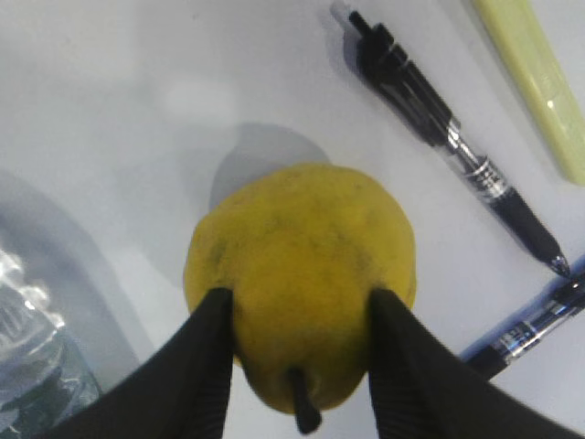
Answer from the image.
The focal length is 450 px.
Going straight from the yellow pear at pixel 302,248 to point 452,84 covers 102 millimeters.
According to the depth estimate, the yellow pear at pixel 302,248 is 108 millimeters from the camera.
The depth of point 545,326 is 203 millimeters.
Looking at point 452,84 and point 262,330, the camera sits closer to point 262,330.
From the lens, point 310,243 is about 109 millimeters away.
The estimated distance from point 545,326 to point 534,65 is 115 millimeters.
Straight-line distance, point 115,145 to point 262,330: 92 millimeters.
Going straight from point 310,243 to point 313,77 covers 75 millimeters.
